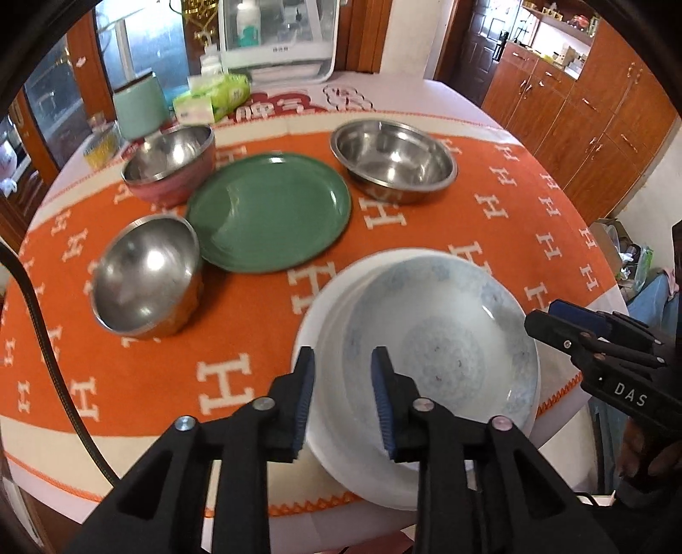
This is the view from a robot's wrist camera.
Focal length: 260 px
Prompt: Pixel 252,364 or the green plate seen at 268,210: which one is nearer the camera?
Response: pixel 252,364

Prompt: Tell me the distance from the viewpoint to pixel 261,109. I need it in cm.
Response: 39.5 cm

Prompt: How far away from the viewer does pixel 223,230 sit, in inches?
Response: 9.6 in

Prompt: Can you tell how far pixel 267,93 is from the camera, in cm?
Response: 43.8 cm

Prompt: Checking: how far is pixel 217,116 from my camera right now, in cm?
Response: 35.7 cm

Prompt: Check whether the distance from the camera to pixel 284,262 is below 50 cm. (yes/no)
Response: yes

